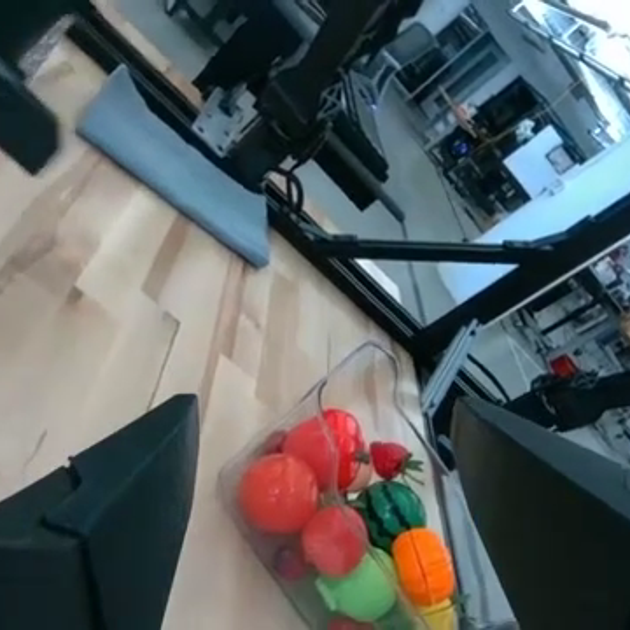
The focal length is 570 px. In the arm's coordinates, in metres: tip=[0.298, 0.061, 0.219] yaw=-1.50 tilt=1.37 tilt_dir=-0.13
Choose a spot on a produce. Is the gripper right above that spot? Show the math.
Produce: at (277, 483)
Going straight down, the gripper lands: below the picture
Gap right in the picture ≈ 0.150 m
Gap up in the picture ≈ 0.166 m
Picture right, in the arm's axes = (cos(yaw), sin(yaw)) = (cos(-1.50), sin(-1.50)) = (0.071, -0.997)
Picture up, in the arm's axes = (-sin(yaw), cos(yaw)) = (0.997, 0.071)
Move = gap right × picture right + gap up × picture up = 0.150 × (0.071, -0.997) + 0.166 × (0.997, 0.071) = (0.176, -0.138) m
Goal = tip + move = (0.298, 0.061) + (0.176, -0.138) = (0.474, -0.077) m
Length of the move = √(0.176² + (-0.138)²) = 0.224 m
Lined up (within 0.02 m)? 0.224 ≥ 0.02, so no
